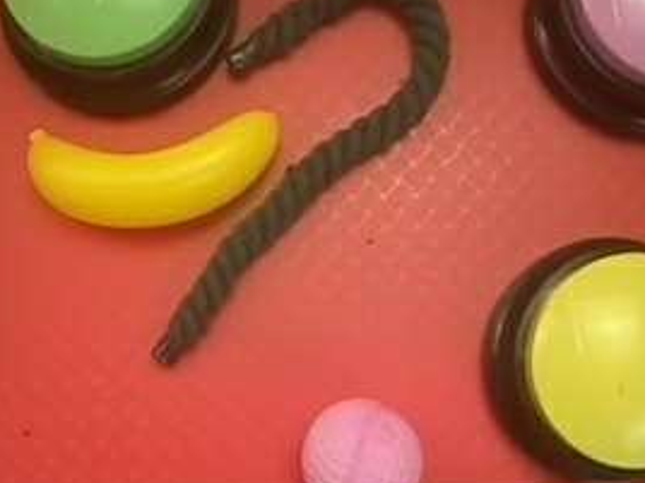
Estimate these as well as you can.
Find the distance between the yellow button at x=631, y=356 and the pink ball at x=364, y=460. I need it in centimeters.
9.2 cm
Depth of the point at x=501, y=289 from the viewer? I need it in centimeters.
29.2 cm.
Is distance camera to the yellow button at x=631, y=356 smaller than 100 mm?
No.
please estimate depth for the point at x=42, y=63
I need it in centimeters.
I'd say 29.1 cm.
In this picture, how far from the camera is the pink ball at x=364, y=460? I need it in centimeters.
25.0 cm or so.
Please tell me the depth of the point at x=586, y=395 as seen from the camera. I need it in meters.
The point at x=586, y=395 sits about 0.251 m away.
